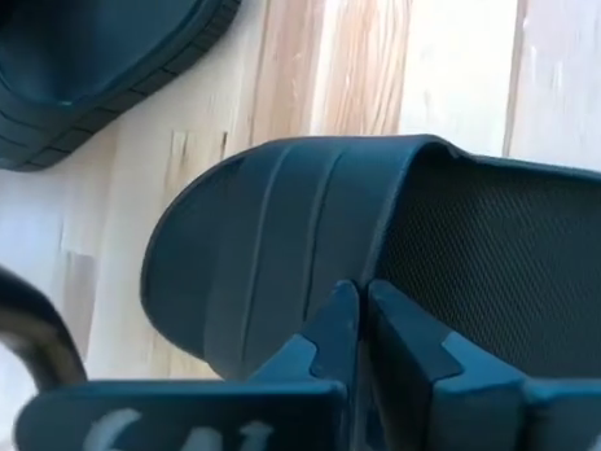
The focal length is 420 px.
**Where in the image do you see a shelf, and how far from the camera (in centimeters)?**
There isn't a shelf in this view.

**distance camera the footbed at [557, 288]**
Estimated at 13.8 centimetres.

